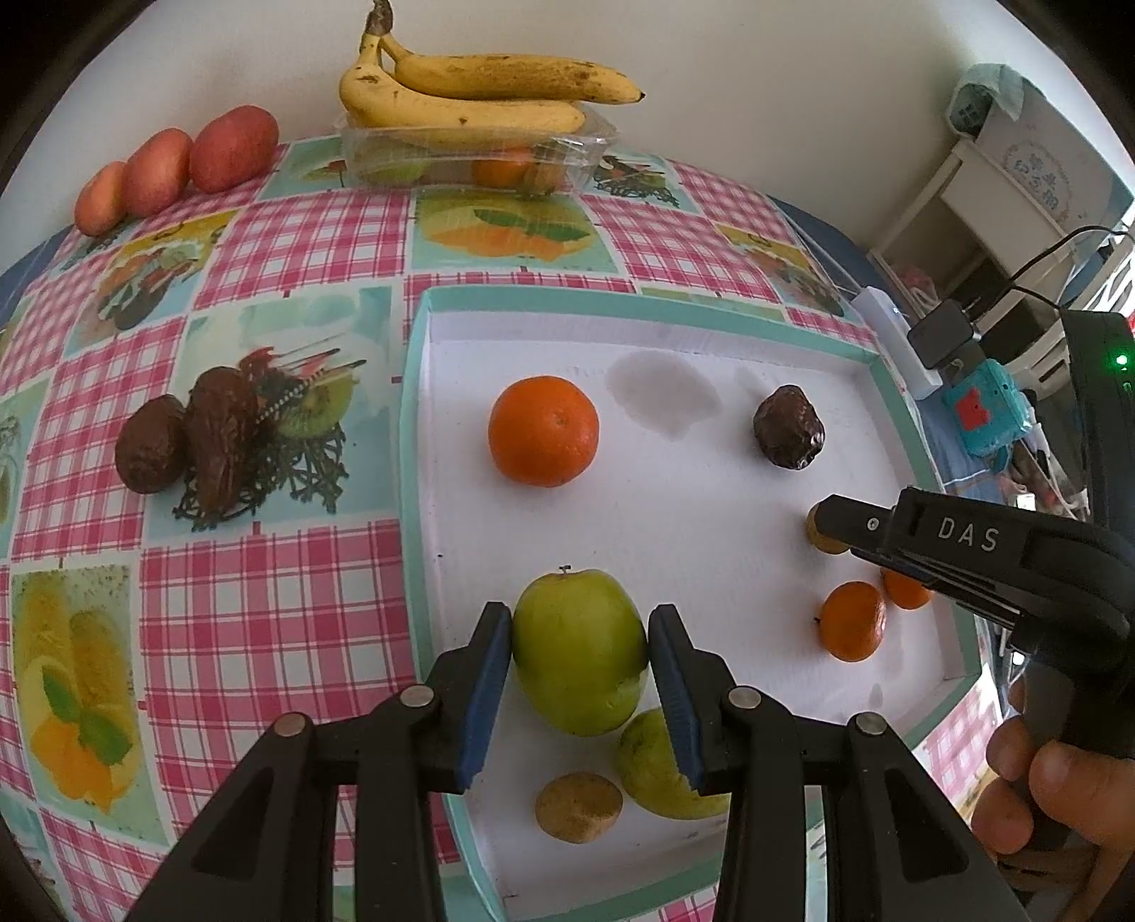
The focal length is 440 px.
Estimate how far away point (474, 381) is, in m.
0.175
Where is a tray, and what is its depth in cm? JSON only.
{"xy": [706, 343], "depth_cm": 21.5}
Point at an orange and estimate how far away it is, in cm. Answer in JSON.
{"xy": [543, 430], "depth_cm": 13.8}
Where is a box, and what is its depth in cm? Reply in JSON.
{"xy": [476, 153], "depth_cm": 20.1}
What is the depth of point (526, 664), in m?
0.106
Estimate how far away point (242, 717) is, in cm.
10.3
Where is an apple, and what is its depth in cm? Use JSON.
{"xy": [578, 650], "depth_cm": 9.9}
